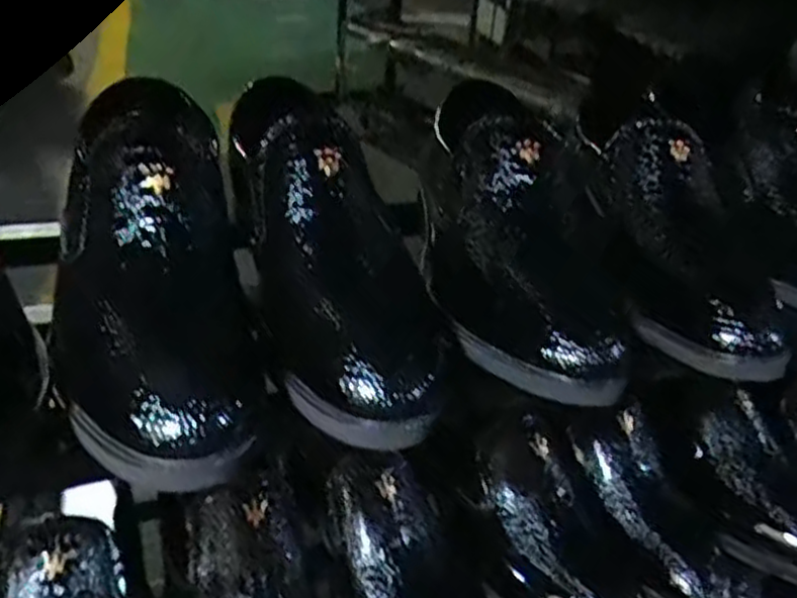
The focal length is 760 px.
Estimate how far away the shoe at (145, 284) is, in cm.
34.1
